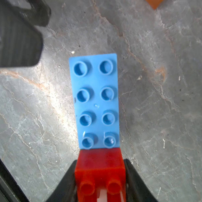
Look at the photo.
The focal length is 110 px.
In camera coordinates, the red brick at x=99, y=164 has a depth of 2.9 inches.
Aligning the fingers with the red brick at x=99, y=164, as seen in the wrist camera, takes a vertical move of 0.8 inches up.
